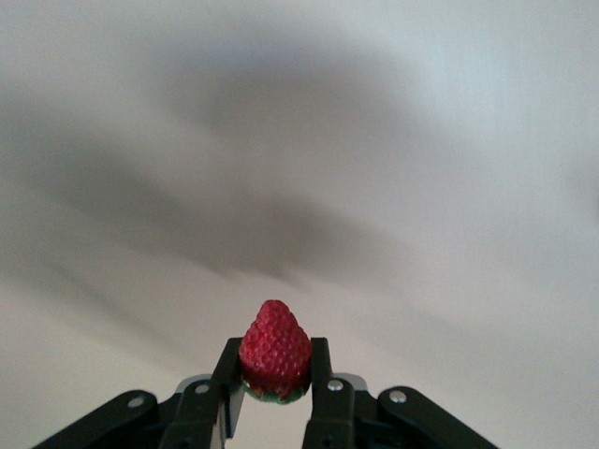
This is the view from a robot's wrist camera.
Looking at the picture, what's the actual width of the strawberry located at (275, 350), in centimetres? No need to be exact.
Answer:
3 centimetres
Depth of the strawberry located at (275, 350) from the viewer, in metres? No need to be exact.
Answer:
0.13 metres
